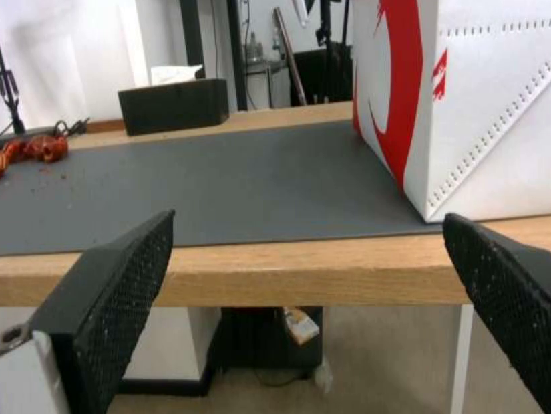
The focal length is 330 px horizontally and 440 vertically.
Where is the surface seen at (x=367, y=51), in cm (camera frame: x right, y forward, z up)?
(9.3, 32.7, 11.8)

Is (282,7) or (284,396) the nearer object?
(284,396)

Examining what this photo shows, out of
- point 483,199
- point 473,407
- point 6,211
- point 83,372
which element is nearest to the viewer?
point 83,372

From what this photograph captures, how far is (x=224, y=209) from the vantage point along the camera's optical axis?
1.037ft

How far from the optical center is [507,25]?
0.670 feet

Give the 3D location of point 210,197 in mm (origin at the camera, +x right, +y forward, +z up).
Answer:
(-68, 345, 7)

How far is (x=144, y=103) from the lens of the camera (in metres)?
0.733

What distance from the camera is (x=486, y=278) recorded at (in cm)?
9.8

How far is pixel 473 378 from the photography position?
1115mm

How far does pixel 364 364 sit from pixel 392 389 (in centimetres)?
12.3

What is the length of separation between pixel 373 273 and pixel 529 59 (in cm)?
14.7

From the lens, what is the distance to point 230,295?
0.234 metres

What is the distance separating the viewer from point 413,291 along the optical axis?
21.1cm

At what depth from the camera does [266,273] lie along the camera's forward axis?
225mm

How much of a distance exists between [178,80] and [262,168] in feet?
1.426

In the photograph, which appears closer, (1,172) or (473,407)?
(1,172)

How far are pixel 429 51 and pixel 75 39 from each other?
37.87 inches

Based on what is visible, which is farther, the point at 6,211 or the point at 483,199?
the point at 6,211

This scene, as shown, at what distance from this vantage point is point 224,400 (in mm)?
1149

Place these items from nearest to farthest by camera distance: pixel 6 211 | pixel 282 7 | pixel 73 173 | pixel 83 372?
pixel 83 372, pixel 6 211, pixel 73 173, pixel 282 7

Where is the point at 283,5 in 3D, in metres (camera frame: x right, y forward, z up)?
(0.066, 2.615, 1.215)

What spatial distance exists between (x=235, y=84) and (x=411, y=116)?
4.424ft

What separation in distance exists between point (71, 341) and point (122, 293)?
1.8cm
